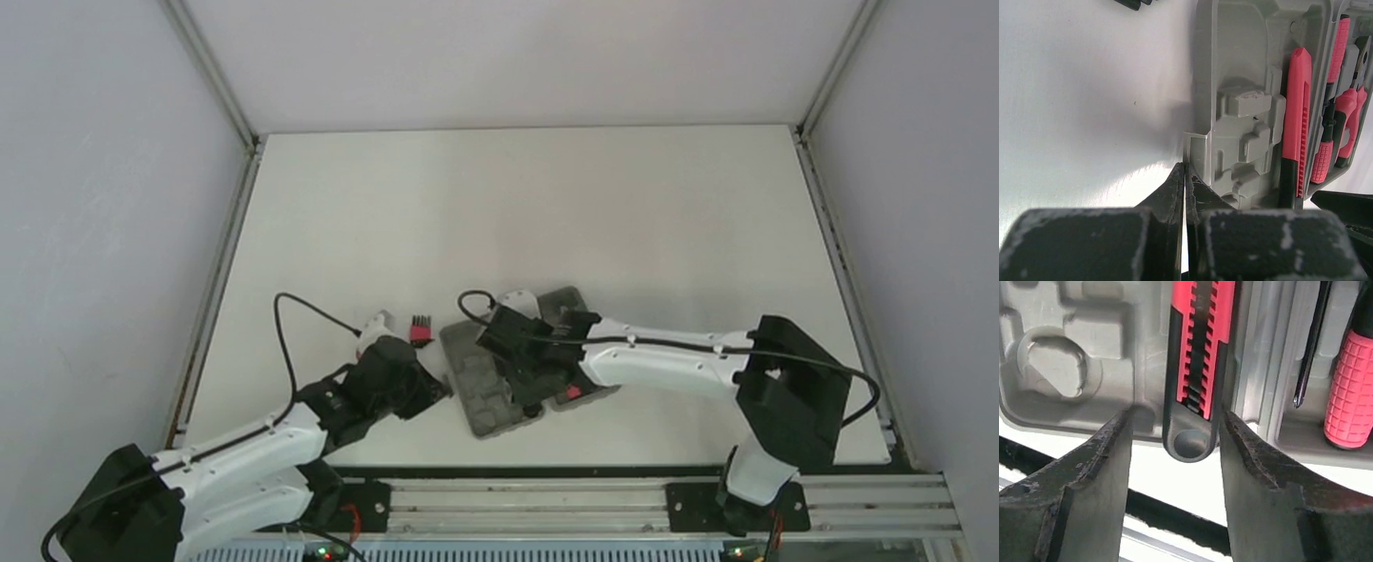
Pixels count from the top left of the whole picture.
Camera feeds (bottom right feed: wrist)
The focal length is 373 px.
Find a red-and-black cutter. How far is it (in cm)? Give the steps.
Location: (1201, 289)
Edge pixels: (1172, 300), (1232, 305)
Size in pixels = √((1232 − 1172)² + (305 − 300)²) = 60 px
Physical size ≈ 2.3 cm
Distance from the camera = focal length × physical size ÷ size in pixels = 373 × 2.3 ÷ 60 = 14.3 cm
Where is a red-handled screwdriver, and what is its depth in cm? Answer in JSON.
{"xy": [1357, 389], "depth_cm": 15.8}
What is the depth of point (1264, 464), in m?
0.091
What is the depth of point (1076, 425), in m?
0.188
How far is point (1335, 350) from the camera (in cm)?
15.8
